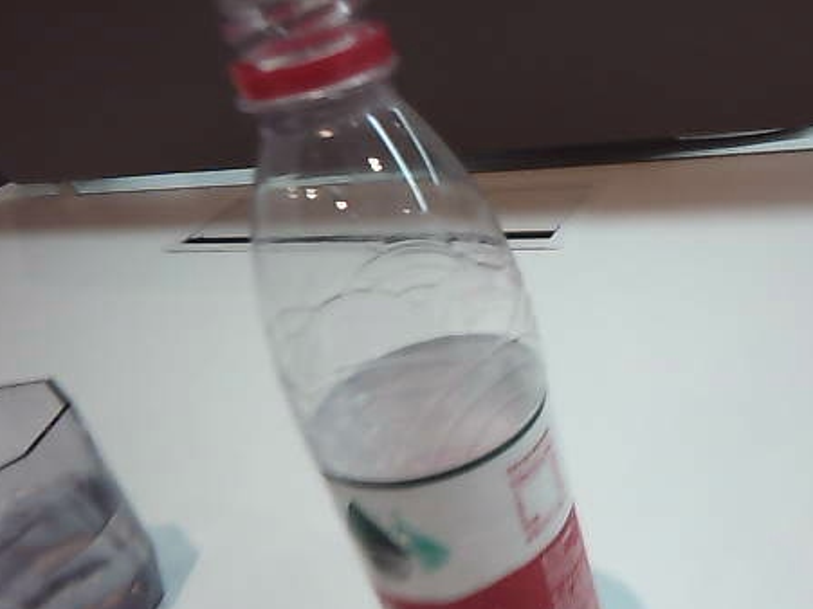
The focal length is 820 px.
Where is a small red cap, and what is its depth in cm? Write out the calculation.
Location: (366, 49)
Endpoints: (233, 80), (390, 43)
Apparent size = √((390 − 233)² + (80 − 43)²) = 161 px
Physical size ≈ 3.0 cm
Depth = focal length × physical size ÷ apparent size = 820 × 3.0 ÷ 161 = 15.3 cm
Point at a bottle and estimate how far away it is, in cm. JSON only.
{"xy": [395, 307], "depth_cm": 17.0}
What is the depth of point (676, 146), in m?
0.678
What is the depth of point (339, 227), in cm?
16.4
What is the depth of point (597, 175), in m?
0.676
